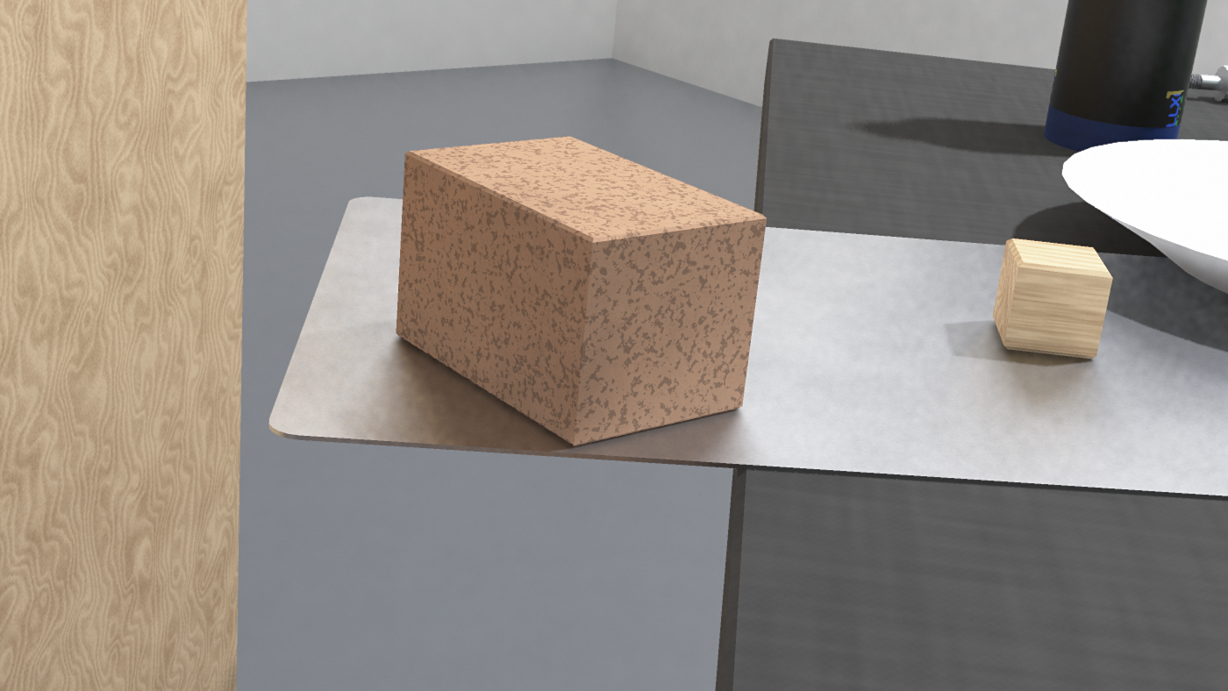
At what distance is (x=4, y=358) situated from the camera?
0.71m

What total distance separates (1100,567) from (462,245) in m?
0.17

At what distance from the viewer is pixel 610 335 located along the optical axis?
389mm

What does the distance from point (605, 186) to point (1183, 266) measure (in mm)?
244

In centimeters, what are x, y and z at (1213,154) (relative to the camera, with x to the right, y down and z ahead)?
(23.9, -7.6, 66.9)

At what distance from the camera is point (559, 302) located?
1.279 ft

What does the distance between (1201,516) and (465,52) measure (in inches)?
157.44

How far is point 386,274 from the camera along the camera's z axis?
19.63 inches

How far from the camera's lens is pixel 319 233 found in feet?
9.45

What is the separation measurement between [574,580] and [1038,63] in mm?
2130

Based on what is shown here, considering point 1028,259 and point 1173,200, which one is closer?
point 1028,259

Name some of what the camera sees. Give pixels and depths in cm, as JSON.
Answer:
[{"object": "cube", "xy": [1052, 298], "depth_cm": 48.0}]

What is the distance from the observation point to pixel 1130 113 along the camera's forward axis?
735 millimetres

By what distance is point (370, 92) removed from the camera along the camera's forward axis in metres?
3.93

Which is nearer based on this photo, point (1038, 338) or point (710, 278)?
point (710, 278)

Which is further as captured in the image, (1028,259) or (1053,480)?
(1028,259)

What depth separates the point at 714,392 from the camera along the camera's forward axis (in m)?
0.42

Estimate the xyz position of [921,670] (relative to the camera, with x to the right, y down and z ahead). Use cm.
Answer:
(5.8, 6.1, 31.6)
